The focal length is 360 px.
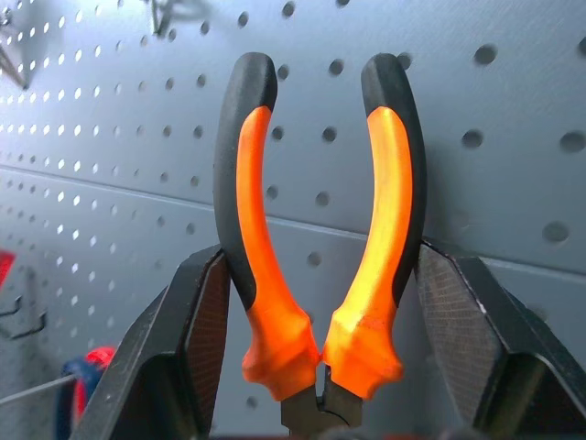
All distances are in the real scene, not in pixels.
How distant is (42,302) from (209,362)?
271mm

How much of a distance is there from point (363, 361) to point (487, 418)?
0.026 metres

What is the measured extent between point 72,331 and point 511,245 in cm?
27.4

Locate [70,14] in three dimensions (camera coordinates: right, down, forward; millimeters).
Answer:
(-148, -140, 240)

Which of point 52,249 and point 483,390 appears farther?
point 52,249

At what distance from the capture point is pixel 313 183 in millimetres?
145

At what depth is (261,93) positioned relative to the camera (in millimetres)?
88

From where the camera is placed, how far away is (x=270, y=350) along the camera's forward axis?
0.084m

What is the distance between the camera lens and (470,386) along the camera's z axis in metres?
0.069

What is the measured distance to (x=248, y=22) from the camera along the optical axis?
0.157 metres

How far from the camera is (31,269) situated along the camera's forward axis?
11.22 inches

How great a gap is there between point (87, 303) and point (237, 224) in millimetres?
209

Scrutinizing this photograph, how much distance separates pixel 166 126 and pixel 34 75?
166 mm

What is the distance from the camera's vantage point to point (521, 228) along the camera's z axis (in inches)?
4.18

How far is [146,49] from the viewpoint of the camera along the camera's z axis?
19.6 cm

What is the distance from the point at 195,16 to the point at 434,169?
0.448 feet

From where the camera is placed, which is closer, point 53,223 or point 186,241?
point 186,241

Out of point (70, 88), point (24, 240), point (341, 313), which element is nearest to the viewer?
point (341, 313)

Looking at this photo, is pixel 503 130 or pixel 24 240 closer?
pixel 503 130

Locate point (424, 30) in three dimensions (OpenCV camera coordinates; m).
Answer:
(0.045, -0.063, 0.119)

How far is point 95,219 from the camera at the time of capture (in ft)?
0.769

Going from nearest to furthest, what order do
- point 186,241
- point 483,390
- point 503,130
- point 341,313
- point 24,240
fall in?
point 483,390
point 341,313
point 503,130
point 186,241
point 24,240

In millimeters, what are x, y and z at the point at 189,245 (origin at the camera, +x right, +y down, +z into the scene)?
(-52, 13, 186)
